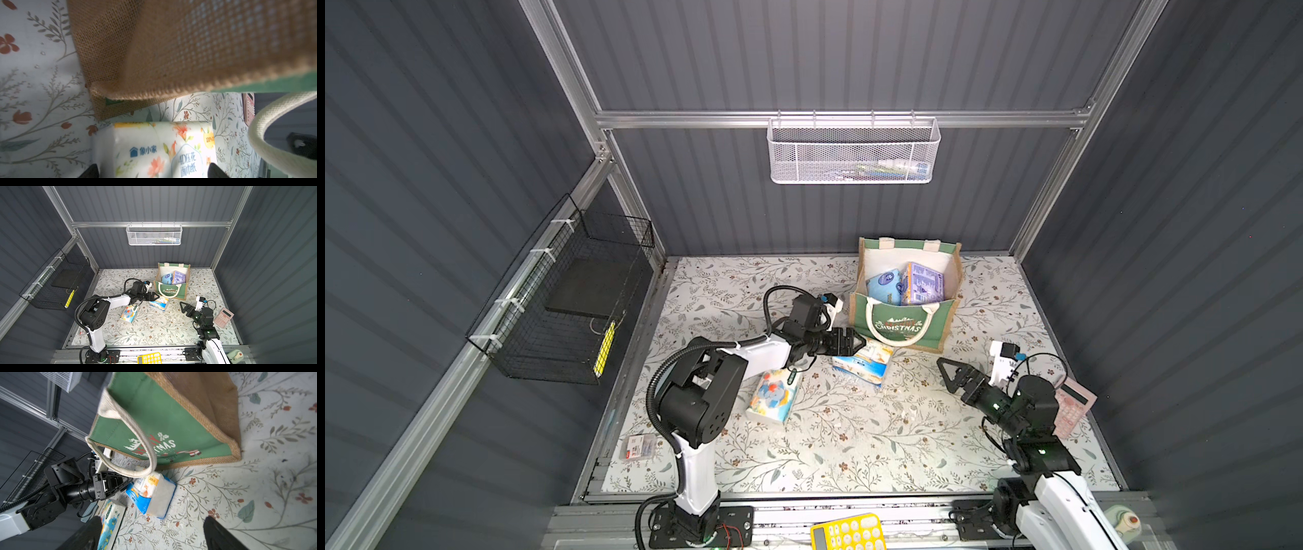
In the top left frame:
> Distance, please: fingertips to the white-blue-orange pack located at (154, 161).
That's about 0.9 centimetres.
